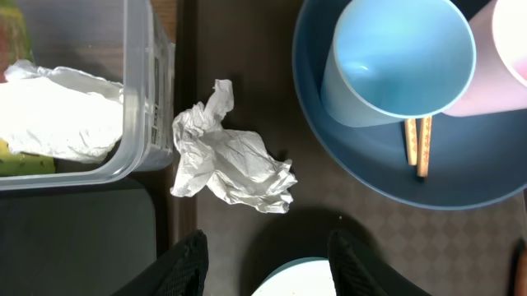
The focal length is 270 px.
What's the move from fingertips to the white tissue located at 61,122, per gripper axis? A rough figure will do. Left 6 inches, then up 0 inches, then forward 4 inches
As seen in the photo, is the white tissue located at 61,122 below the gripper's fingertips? No
